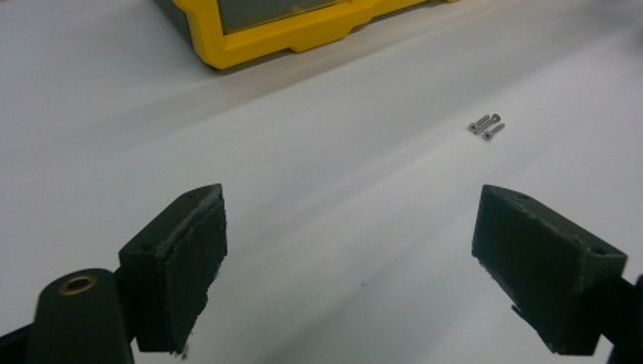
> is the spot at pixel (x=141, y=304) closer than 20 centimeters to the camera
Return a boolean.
true
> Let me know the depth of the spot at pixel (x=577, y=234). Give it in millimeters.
70 millimeters
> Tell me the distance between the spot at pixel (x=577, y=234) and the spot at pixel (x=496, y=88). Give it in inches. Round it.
10 inches
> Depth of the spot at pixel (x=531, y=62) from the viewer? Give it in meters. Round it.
0.30 meters
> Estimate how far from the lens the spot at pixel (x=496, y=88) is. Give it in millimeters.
276 millimeters
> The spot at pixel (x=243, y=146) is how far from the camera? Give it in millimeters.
222 millimeters
